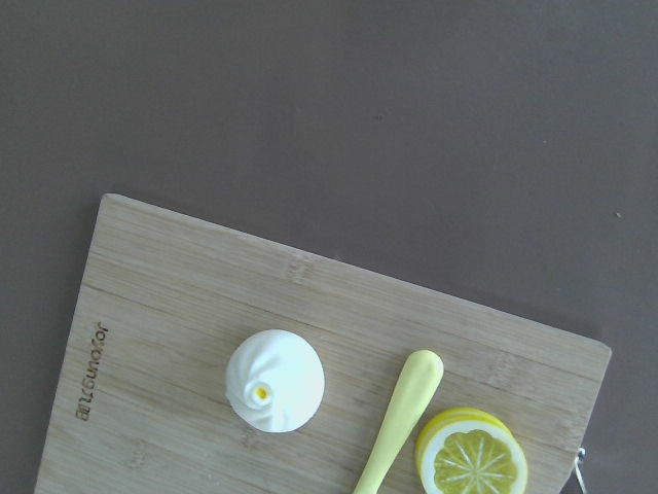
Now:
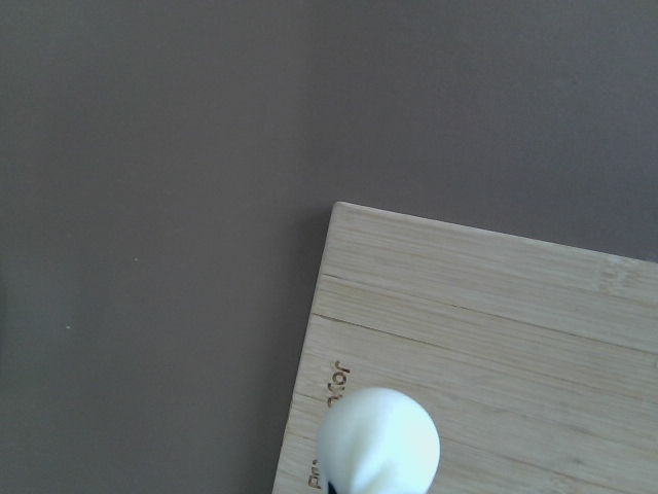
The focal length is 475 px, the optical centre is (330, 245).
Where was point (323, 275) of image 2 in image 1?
[91, 253]
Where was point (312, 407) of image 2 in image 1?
[79, 357]
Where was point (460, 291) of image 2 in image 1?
[190, 273]
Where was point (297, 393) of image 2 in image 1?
[69, 346]
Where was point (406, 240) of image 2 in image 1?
[153, 229]
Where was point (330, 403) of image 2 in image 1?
[93, 355]
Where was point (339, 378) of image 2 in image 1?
[100, 335]
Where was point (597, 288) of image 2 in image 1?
[286, 277]
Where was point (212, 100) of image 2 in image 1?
[18, 96]
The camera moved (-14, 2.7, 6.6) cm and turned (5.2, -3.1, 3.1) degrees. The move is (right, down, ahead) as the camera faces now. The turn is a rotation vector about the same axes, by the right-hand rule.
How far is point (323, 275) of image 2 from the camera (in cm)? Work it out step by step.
In image 1: (91, 253)
Lens distortion: small
Corrected for the turn = (91, 253) rotated by (-5.2, 3.1, -3.1) degrees = (123, 308)
Disparity in x = 123 − 323 = -200 px
Pixels from centre = 123 − 330 = -207 px
Depth = (focal length × move right − pixels from centre × move ahead) / disparity = (475 × (-14) − (-207) × 6.6) / (-200) = (-6650 − (-1366.2)) / (-200) = -5283.8 / (-200) = 26.4 cm
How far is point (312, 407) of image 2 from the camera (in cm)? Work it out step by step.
In image 1: (79, 357)
Lens distortion: small
Corrected for the turn = (79, 357) rotated by (-5.2, 3.1, -3.1) degrees = (112, 413)
Disparity in x = 112 − 312 = -200 px
Pixels from centre = 112 − 330 = -218 px
Depth = (focal length × move right − pixels from centre × move ahead) / disparity = (475 × (-14) − (-218) × 6.6) / (-200) = (-6650 − (-1438.8)) / (-200) = -5211.2 / (-200) = 26.1 cm
